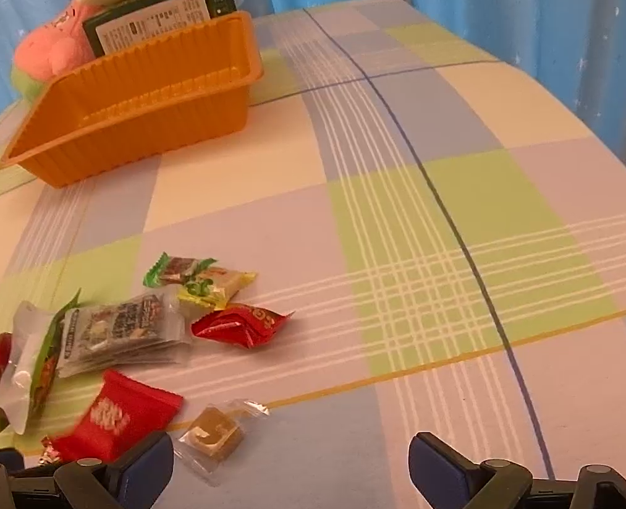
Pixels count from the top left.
> Quick one: depth of point (x=615, y=131)? Use m.
0.941
> What's the distance from my viewpoint to point (x=405, y=261)? Use m.
0.280
> Estimate the distance from the camera to point (x=145, y=302). Use m.
0.262
> In the actual world, point (x=145, y=302) is how far from point (x=460, y=263)? Use m.
0.190
> Hey, which is nearer the camera, point (x=87, y=480) or point (x=460, y=263)?
point (x=87, y=480)
